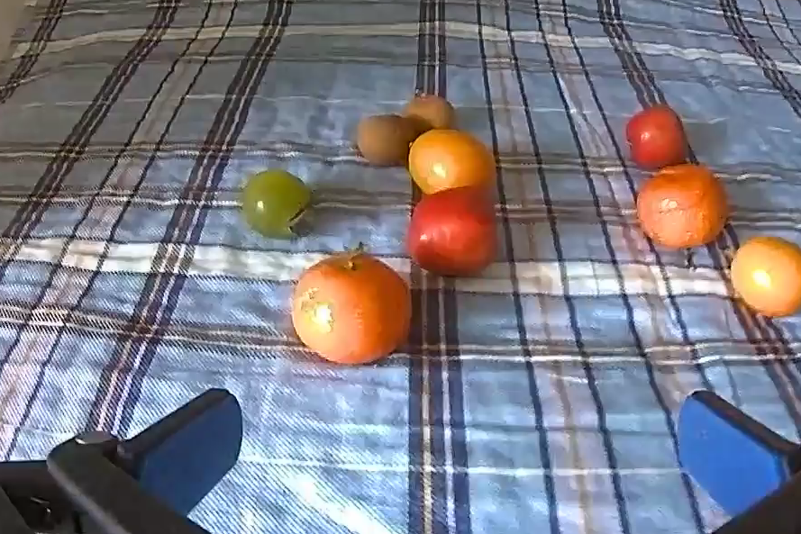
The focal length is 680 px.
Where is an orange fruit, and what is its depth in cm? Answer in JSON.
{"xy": [350, 303], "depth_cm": 20.9}
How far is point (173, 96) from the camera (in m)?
0.353
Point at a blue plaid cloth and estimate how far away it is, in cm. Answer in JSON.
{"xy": [75, 274], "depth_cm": 24.6}
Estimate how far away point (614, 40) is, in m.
0.432
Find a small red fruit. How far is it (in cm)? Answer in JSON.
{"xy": [655, 131], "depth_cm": 30.8}
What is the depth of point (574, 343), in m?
0.235
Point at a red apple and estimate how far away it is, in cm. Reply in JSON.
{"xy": [450, 230], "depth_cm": 24.3}
